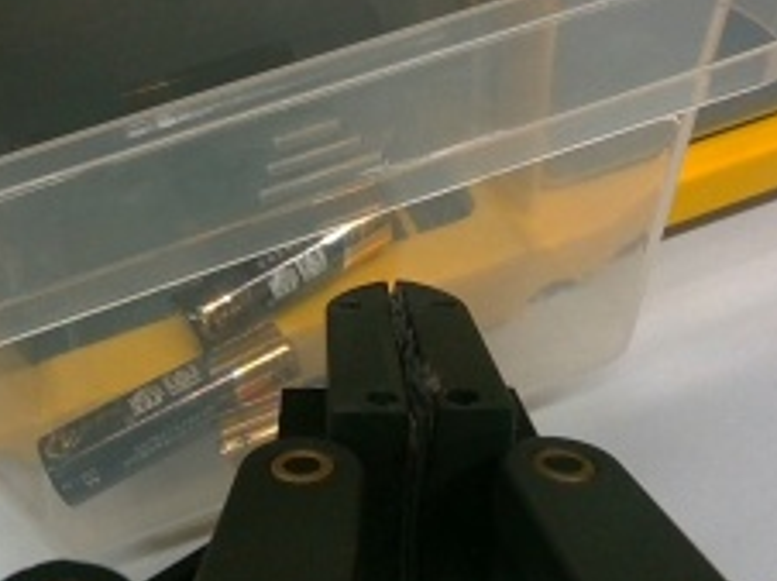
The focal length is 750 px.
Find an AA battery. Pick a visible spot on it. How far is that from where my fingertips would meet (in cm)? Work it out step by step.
Where the fingertips would meet: pixel (383, 373), depth ≈ 11.4 cm
AA battery: pixel (94, 452), depth ≈ 11.4 cm
Forward = object depth - fingertip depth = 11.4 - 11.4 = 0.0 cm
Right of the fingertips ≈ -4.4 cm
Down from the fingertips ≈ 1.2 cm
Total distance = sqrt(forward^2 + right^2 + down^2) = sqrt(0.0^2 + (-4.4)^2 + 1.2^2) = 4.6 cm
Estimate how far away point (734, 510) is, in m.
0.14
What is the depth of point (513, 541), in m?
0.07
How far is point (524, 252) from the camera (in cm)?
12.5
